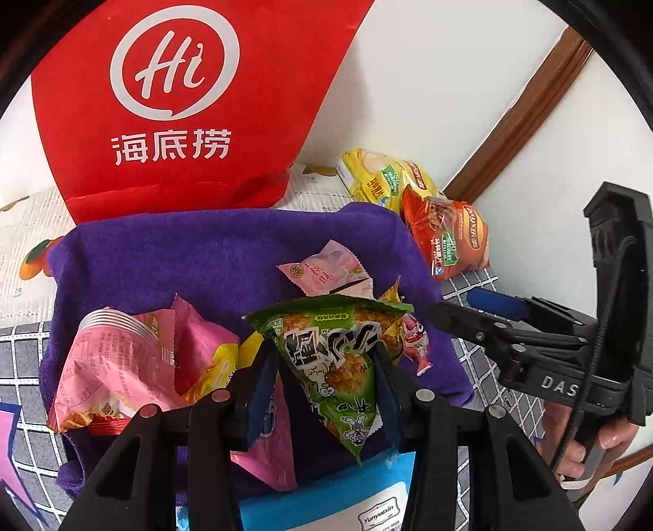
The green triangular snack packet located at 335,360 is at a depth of 104 mm.
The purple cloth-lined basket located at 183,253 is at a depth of 182 mm.
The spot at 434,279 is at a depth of 248 mm.
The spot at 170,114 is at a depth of 115 mm.
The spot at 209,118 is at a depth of 132 mm.
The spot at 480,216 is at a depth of 325 mm.
